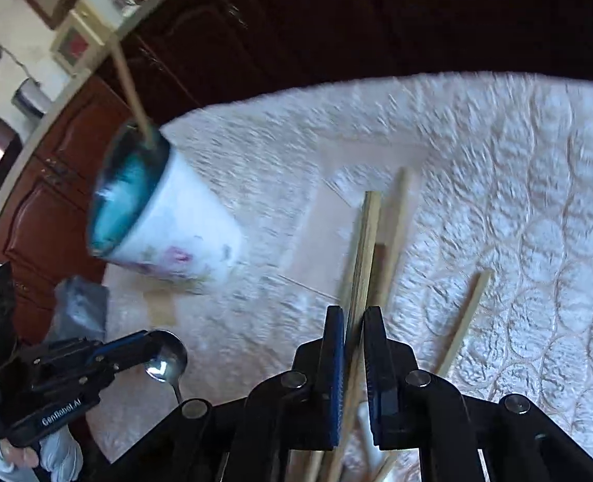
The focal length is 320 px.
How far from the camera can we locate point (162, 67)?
36.65 inches

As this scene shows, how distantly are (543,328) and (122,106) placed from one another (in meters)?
1.51

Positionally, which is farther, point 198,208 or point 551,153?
point 198,208

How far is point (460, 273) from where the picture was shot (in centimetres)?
18.4

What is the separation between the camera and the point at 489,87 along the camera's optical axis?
17.4 cm

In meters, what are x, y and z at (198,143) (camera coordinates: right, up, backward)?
(-0.127, 0.122, -0.381)

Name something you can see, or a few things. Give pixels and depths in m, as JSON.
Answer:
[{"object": "loose chopsticks", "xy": [397, 224], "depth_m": 0.221}]

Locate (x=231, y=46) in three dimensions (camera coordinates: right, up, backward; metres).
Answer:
(-0.210, 0.555, -0.793)

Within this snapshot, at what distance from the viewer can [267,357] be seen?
232mm

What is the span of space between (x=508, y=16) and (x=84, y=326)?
935 millimetres

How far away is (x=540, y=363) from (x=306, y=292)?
171 mm

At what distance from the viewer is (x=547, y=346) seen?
13.3 cm

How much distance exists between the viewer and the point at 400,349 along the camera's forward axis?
0.09 meters

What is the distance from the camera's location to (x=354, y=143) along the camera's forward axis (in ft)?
0.82

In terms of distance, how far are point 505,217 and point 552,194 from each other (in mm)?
37

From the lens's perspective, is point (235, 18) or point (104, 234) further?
point (235, 18)

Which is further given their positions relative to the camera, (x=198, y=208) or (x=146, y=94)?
(x=146, y=94)

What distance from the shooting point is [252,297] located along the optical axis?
10.55 inches
